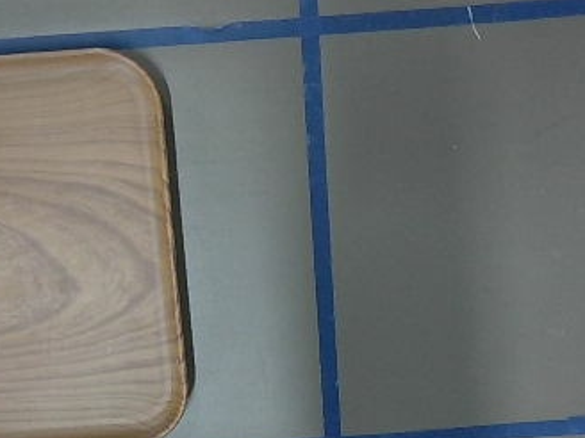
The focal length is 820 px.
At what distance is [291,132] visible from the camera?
450 mm

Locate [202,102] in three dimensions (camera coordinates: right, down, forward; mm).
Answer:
(-49, -63, 445)

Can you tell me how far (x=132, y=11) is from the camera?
17.11 inches

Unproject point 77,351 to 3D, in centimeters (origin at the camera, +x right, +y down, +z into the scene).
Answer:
(-12.2, 7.5, 46.4)

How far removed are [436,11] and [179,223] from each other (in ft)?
0.589

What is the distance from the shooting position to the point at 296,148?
452 mm

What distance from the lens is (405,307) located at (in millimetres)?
470

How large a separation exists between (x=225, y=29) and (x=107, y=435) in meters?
0.240

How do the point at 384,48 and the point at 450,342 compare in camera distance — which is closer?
the point at 384,48

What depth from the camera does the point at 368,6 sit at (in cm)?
43.9

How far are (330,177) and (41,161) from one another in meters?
0.158

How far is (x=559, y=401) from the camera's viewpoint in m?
0.484

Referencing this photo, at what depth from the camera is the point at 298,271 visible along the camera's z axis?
0.464 meters

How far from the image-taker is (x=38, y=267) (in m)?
0.455

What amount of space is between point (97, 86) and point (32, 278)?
0.113 meters

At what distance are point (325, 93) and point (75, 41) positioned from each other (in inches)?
5.35

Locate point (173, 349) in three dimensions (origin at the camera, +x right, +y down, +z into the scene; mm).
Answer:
(-67, 74, 466)

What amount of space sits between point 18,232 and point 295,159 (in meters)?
0.157

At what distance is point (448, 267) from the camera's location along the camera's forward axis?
46.7 centimetres

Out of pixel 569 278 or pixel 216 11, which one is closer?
pixel 216 11
